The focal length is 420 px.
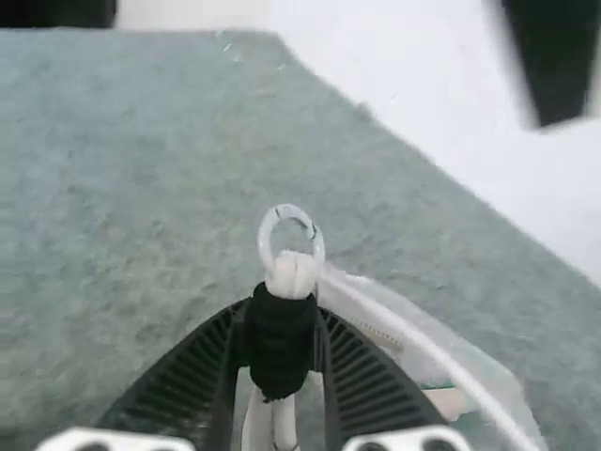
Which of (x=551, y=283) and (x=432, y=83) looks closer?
(x=551, y=283)

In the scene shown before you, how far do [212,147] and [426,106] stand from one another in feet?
0.853

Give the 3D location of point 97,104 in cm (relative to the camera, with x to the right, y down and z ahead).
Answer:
(-21.7, -12.4, 43.3)

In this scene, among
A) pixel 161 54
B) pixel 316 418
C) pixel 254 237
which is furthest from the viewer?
pixel 161 54

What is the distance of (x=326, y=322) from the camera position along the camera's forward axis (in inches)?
4.65

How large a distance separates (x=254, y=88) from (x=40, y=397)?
0.425m

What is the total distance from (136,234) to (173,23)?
28.15 inches

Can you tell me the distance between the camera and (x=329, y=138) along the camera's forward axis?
505 mm

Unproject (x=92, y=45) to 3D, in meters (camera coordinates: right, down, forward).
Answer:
(-0.265, -0.220, 0.518)

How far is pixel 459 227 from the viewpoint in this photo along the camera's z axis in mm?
430

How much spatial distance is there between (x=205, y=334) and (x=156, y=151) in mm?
326

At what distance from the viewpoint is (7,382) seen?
223mm

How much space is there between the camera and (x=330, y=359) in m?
0.102

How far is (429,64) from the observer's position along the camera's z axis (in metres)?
0.493

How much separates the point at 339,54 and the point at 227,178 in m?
0.298

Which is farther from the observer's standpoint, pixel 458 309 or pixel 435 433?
pixel 458 309

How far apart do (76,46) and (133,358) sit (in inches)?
16.79

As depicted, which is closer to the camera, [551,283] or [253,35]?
[551,283]

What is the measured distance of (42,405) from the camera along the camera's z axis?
22.0 centimetres

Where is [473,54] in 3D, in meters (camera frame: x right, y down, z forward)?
(0.174, -0.182, 0.452)

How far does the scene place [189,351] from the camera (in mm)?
100

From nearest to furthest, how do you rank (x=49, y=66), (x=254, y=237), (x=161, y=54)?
(x=254, y=237) → (x=49, y=66) → (x=161, y=54)

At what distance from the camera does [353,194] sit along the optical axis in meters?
0.432
